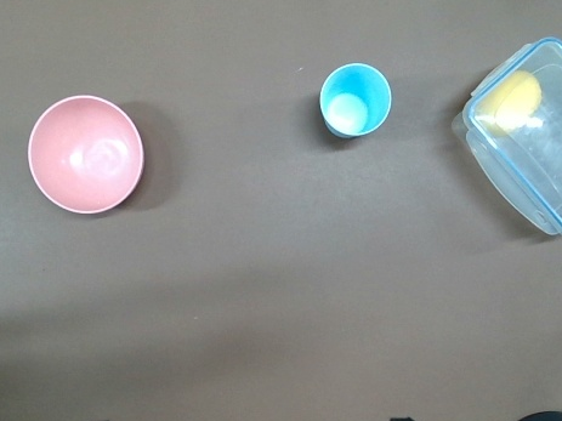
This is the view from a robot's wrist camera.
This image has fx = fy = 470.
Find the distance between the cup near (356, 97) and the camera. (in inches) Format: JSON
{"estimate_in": 22.4}
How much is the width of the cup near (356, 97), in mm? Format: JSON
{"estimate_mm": 83}
